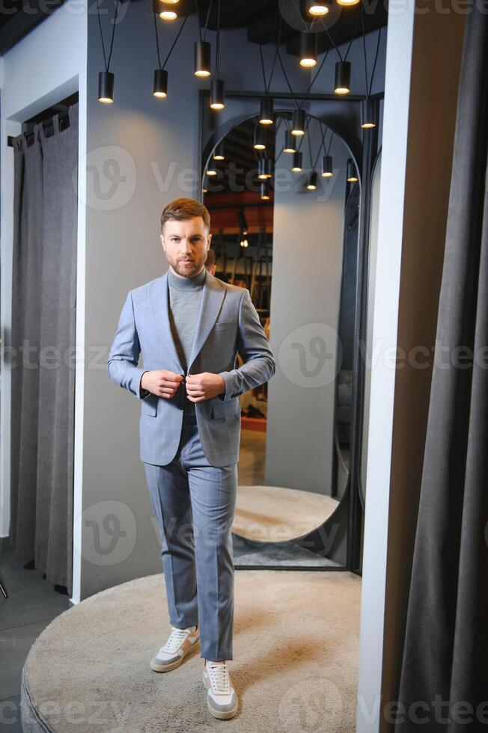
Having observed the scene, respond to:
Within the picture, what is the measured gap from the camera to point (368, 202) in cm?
288

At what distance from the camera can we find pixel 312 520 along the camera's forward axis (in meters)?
3.07

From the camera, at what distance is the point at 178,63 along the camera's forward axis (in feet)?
9.30

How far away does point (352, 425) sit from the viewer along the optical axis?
298 centimetres

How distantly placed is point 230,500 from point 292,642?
0.75m

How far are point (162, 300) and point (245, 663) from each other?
1.34 metres

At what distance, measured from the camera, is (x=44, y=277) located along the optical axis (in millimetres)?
3154

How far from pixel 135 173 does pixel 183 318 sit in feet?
3.45

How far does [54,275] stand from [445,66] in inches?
86.9

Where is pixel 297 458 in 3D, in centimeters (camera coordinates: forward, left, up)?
(302, -27, -46)

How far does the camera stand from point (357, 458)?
2992 millimetres

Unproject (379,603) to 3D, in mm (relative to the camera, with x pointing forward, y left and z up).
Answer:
(1445, -321, -562)

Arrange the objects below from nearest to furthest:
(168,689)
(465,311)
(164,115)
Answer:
1. (465,311)
2. (168,689)
3. (164,115)

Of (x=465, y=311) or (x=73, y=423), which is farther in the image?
(x=73, y=423)

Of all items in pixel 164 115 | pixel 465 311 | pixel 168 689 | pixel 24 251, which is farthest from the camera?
pixel 24 251

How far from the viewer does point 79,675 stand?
6.95ft

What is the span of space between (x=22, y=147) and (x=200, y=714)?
292 cm

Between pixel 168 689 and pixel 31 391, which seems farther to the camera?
pixel 31 391

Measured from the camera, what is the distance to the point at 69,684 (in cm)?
206

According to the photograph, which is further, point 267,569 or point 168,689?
point 267,569

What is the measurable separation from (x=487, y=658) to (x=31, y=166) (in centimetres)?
309

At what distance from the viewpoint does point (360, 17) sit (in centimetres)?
272

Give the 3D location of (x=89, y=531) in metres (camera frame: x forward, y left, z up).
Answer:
(2.81, 0.71, -0.76)
